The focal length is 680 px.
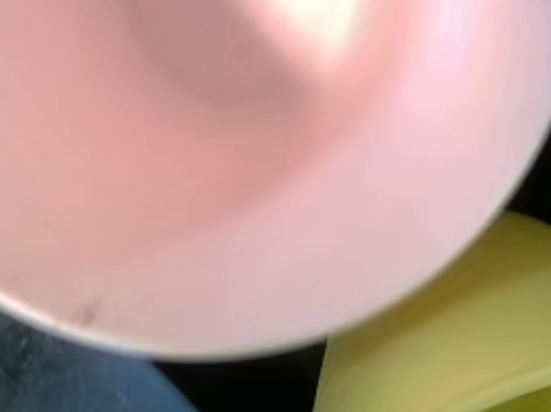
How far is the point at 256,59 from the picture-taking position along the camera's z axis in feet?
0.412

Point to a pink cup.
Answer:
[183, 88]

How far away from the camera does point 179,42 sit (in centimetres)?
12.3

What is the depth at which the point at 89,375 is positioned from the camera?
0.567 ft

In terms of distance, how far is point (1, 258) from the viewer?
0.235ft

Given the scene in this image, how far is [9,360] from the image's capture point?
17.1 centimetres
